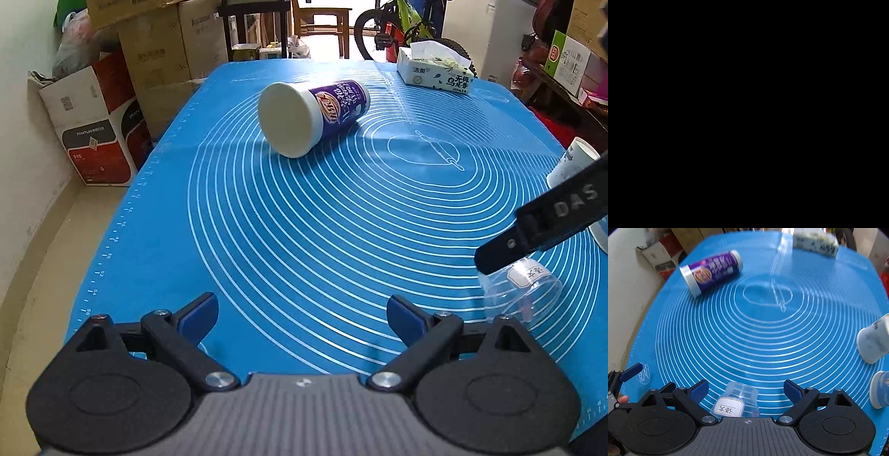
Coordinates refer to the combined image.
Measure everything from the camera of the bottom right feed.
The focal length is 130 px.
Prompt: Quick check: how far is the blue baking mat near column 752, row 337 from pixel column 845, row 313?
Response: roughly 19.6 cm

Prompt: More than 10 cm between the camera and the blue baking mat near column 752, row 337?
Response: yes

Prompt: Which has the lower depth value, pixel column 704, row 375 or pixel column 778, row 277?
Response: pixel column 704, row 375

Prompt: Say the depth of pixel column 708, row 324.
Response: roughly 24.6 cm

Prompt: Using depth, how far is pixel column 708, row 324 from pixel column 666, row 363?
Response: roughly 12.3 cm

Prompt: Identify whichever of pixel column 666, row 363 and pixel column 763, row 391 lies farther from the camera.
Response: pixel column 666, row 363

Prompt: Say the depth of pixel column 829, row 293.
Response: roughly 21.9 cm

